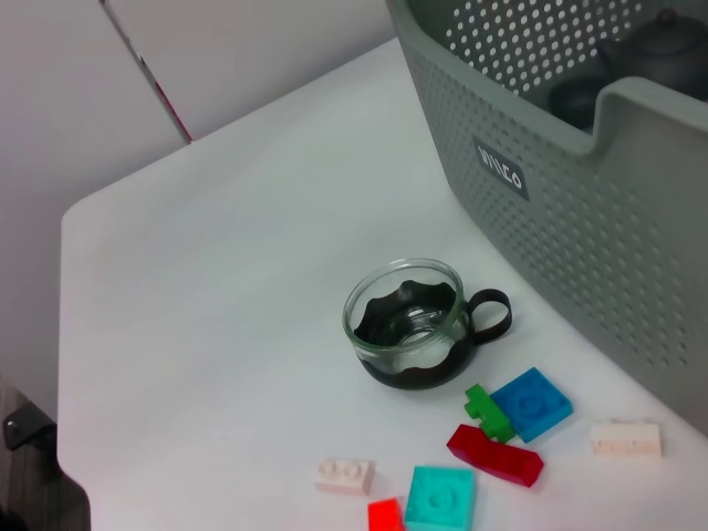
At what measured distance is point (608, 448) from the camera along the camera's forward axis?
0.330m

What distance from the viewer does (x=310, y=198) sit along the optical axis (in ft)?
1.940

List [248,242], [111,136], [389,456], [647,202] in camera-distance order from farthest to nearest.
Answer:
[111,136]
[248,242]
[389,456]
[647,202]

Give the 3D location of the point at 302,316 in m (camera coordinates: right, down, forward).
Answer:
(-0.042, 0.034, 0.484)

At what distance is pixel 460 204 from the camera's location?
1.663 feet

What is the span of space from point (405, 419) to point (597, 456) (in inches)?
4.22

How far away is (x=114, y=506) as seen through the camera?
16.62 inches

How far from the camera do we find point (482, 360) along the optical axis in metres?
0.401

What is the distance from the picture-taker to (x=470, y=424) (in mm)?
373

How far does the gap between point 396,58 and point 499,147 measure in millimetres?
423

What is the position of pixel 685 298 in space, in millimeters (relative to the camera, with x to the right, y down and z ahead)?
(124, 11, 259)

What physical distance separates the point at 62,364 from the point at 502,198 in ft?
1.253

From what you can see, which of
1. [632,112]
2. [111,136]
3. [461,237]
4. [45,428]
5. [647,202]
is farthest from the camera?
[45,428]

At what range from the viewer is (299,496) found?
37.9 centimetres

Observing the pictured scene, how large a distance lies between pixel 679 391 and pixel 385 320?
6.97 inches

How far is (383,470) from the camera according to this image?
37.2 centimetres

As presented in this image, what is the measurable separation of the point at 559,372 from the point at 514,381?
0.091ft

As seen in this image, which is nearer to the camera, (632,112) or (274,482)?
(632,112)

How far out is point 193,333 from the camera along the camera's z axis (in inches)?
20.35

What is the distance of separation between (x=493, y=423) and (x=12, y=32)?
589mm

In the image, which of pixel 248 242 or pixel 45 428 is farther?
pixel 45 428

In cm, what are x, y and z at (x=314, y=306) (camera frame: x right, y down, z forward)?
(-3.4, 2.7, 48.8)

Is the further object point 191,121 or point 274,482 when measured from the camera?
point 191,121
